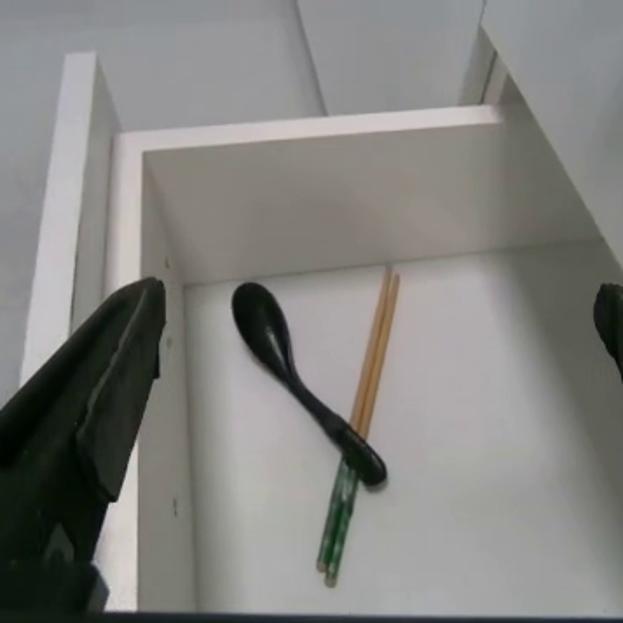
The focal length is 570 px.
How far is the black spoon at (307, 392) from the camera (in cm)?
41.3
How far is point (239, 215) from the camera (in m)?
0.406
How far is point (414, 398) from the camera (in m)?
0.411
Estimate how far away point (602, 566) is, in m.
0.351
